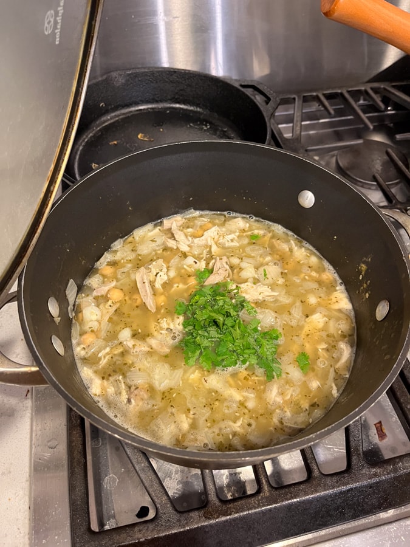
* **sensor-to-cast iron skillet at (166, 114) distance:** 25 inches.
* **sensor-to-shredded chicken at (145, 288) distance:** 20 inches.
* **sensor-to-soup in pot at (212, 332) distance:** 18 inches.
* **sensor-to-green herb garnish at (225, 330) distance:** 18 inches.
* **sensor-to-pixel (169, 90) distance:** 25 inches.
